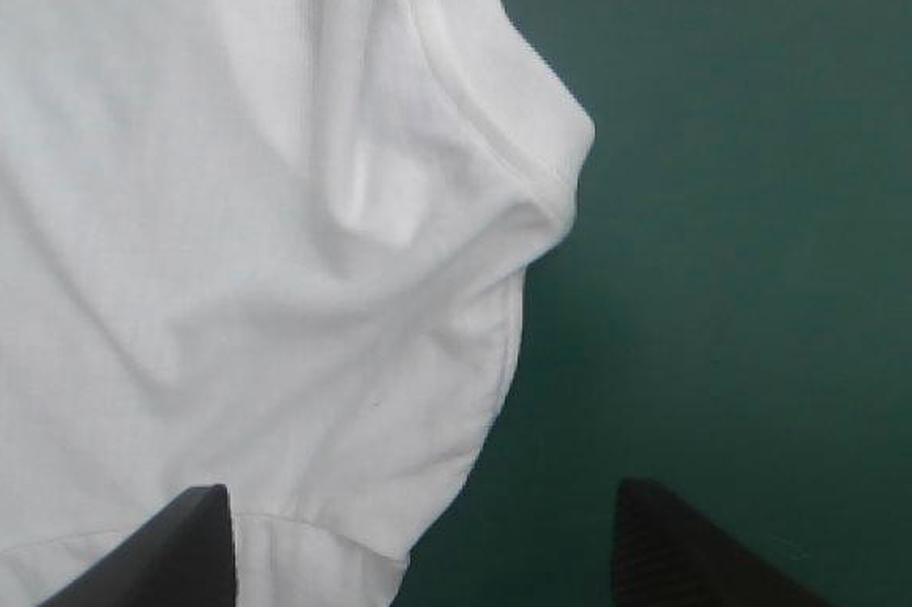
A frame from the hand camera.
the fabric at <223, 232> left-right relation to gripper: left
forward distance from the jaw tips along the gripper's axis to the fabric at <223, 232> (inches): 5
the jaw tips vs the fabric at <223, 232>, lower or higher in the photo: lower
